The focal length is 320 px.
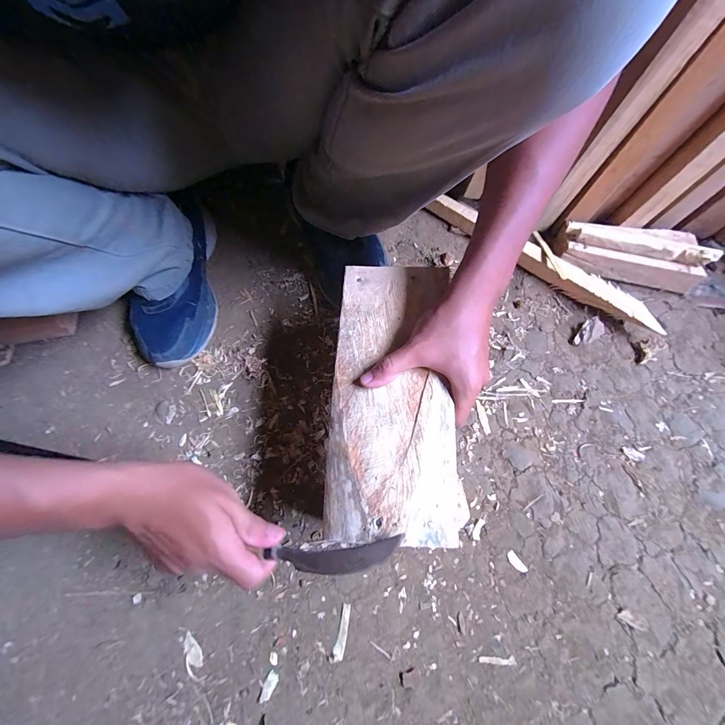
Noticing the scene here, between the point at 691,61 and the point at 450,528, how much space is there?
0.561m

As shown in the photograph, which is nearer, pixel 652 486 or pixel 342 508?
pixel 342 508

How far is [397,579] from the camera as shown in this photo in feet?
1.173

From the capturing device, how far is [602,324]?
483 millimetres

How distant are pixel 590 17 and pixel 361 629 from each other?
48.4 centimetres

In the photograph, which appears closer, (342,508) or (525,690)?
(342,508)

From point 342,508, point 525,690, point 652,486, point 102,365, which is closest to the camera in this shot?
point 342,508

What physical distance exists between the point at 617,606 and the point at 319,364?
17.49 inches

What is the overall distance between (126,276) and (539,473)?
0.528 metres

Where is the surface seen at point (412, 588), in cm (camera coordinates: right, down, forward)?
(5.7, 25.4, 35.5)

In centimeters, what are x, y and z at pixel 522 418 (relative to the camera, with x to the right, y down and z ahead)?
(21.3, 7.4, 42.3)

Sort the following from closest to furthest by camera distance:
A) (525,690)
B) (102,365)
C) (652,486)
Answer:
(525,690), (652,486), (102,365)

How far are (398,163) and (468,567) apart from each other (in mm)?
417

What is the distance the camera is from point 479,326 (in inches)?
11.54

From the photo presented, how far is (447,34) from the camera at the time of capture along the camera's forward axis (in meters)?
0.143

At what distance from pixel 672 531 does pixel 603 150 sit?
49.5 cm

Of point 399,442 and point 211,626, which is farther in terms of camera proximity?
point 211,626

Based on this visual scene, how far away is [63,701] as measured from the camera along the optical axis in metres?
0.325

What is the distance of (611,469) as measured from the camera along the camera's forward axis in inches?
15.60

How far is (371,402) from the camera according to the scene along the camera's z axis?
301 millimetres

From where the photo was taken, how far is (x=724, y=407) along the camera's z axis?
427 millimetres

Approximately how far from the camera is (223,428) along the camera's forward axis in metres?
0.420

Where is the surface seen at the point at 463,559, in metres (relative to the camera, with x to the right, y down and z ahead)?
(0.116, 0.227, 0.365)
